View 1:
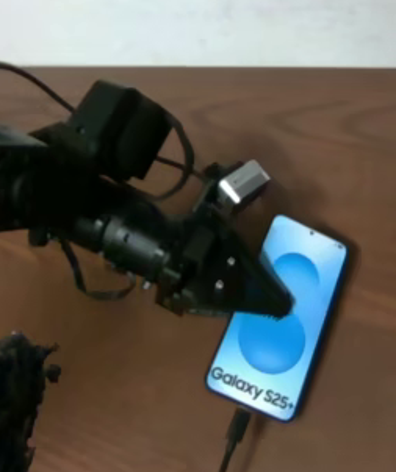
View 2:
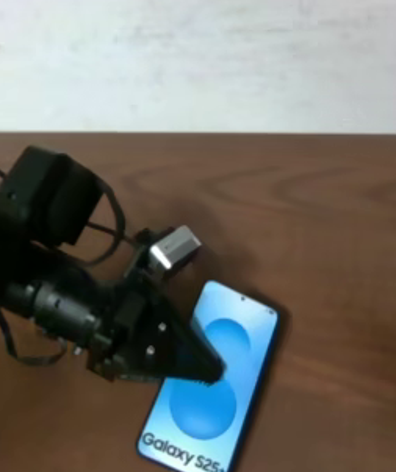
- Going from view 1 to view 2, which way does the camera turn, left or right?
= right
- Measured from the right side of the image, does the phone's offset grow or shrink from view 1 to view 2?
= grow
